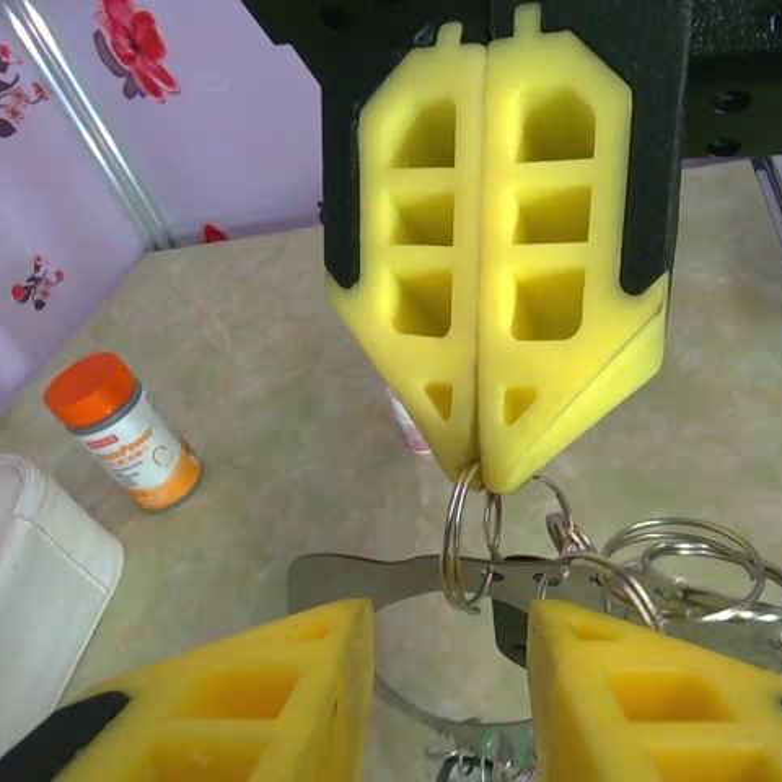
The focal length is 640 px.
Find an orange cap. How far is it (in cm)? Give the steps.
Position in the image: (90, 390)
Edge pixels: (61, 420), (119, 362)
Span in the image = sqrt((119 - 61)**2 + (420 - 362)**2) = 82 px
Real span ~ 4.8 cm
Distance = focal length * real span / span in the image = 640 * 4.8 / 82 = 37.5 cm
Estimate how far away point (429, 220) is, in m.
0.10
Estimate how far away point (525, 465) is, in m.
0.10
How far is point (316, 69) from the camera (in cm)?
12.2
